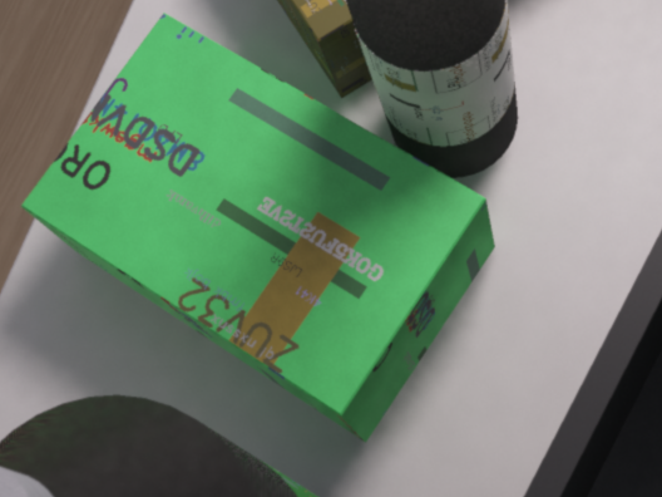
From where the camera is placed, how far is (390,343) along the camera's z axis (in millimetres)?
513

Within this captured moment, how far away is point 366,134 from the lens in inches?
21.24

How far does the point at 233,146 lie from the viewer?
549 mm

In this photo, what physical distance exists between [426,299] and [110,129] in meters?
0.155

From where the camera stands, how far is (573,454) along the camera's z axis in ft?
1.260

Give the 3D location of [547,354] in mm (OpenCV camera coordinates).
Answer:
(95, 46, 566)

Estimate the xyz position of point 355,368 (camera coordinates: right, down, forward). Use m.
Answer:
(0.010, 0.047, 0.510)

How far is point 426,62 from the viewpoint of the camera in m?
0.483

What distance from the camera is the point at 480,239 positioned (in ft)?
1.810

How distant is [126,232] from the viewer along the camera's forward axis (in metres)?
0.546

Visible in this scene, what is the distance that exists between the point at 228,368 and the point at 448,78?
177 millimetres

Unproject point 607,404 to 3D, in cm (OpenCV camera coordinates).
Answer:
(8.4, 4.7, 38.9)

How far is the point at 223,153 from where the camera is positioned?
0.549 meters

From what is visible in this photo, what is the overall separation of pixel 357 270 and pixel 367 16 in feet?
0.350

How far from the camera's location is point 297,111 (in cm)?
54.8
